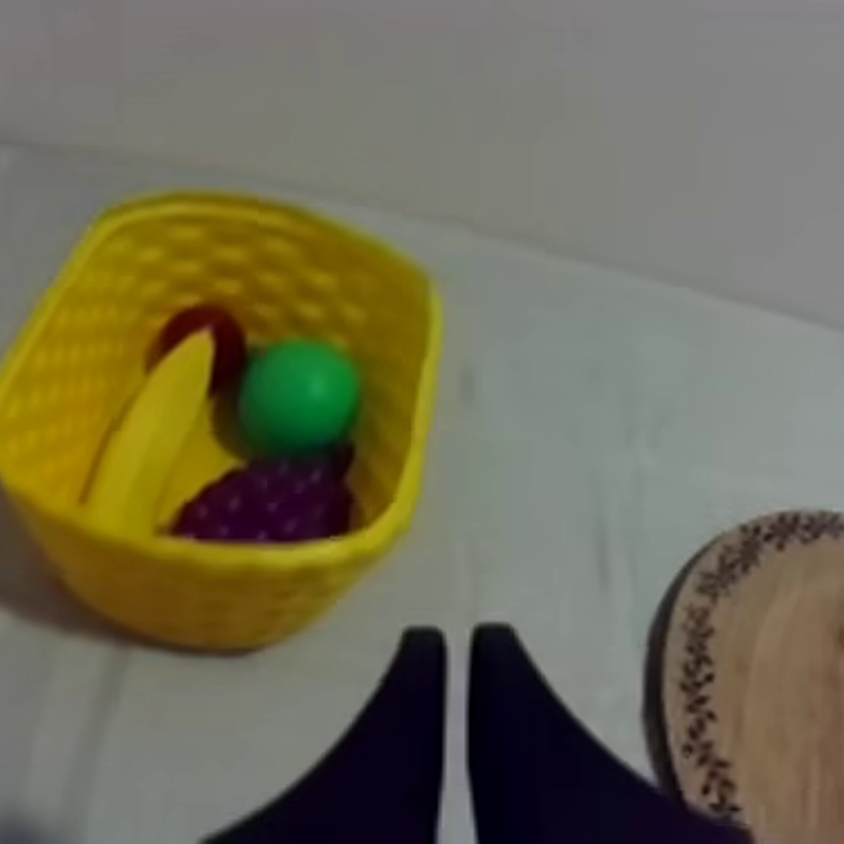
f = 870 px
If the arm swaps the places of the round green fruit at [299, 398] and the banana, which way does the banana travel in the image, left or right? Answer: right
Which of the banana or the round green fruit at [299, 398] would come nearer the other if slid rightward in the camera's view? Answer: the banana
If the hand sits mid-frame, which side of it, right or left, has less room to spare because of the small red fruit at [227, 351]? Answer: left
